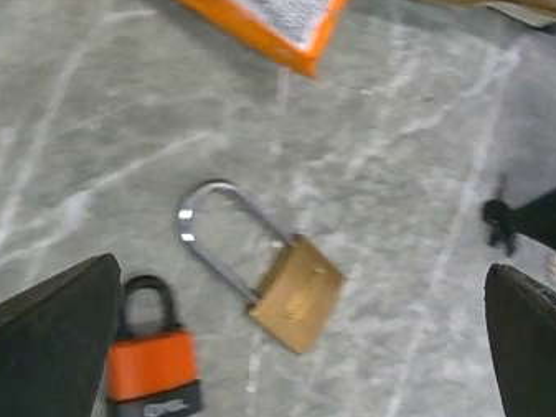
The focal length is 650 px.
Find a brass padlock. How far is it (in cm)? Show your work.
Pixel: (292, 300)
Edges: (232, 286), (288, 230)
Apparent size = sqrt((288 - 232)^2 + (286 - 230)^2) = 79 px
Actual size: about 4.7 cm
Distance from the camera = focal length * actual size / apparent size = 650 * 4.7 / 79 = 38.7 cm
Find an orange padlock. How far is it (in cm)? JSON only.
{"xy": [154, 376], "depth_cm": 31.0}
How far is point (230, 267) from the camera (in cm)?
36.3
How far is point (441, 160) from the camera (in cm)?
48.0
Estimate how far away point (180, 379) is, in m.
0.319
